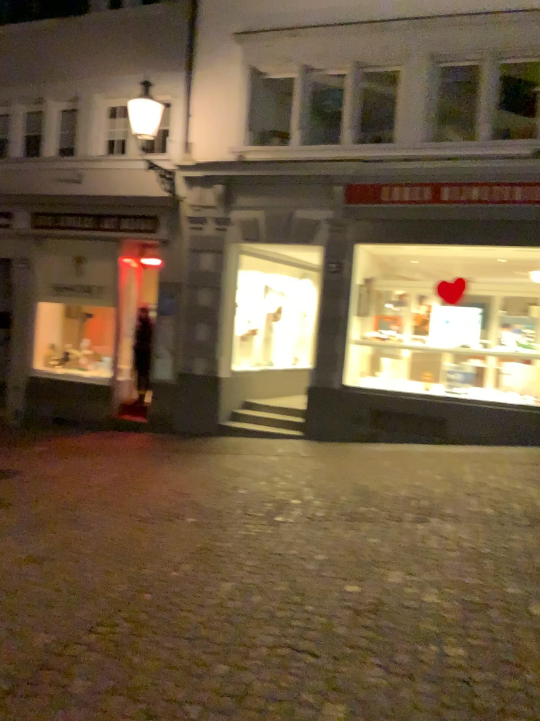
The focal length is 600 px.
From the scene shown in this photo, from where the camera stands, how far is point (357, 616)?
301cm

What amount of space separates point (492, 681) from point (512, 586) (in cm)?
111

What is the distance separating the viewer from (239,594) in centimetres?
331

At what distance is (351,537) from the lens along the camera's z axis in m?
4.23

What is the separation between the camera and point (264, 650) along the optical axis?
106 inches

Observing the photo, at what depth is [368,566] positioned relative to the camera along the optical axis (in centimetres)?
372

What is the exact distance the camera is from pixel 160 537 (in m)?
4.27

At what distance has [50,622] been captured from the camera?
120 inches

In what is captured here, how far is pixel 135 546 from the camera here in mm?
4133

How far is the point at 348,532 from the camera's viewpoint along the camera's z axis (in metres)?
4.34

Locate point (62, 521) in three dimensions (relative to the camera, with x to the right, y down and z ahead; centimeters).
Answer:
(-160, 130, 465)

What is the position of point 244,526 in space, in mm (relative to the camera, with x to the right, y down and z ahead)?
(-179, 1285, 4445)

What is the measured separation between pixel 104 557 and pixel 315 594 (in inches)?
58.6

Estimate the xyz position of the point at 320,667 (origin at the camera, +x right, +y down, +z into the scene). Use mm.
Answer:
(218, 1323, 2531)
